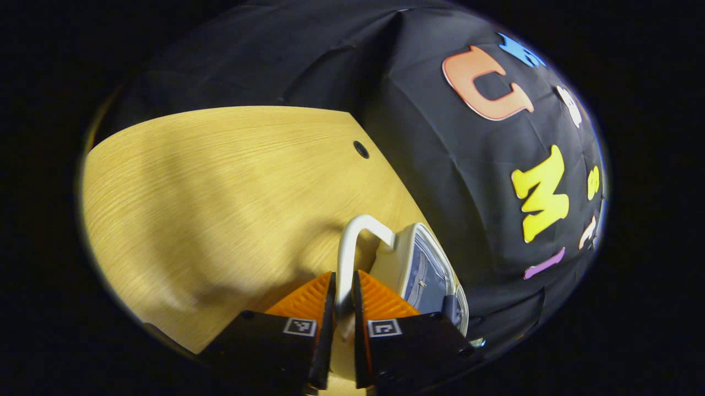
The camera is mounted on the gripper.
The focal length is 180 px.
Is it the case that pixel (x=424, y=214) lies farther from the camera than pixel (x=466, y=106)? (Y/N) Y
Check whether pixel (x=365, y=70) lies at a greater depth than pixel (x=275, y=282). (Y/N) Y
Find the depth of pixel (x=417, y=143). roughly 432 millimeters
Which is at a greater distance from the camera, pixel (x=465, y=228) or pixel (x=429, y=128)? pixel (x=465, y=228)
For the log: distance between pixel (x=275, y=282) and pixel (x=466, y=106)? roughly 562 millimeters
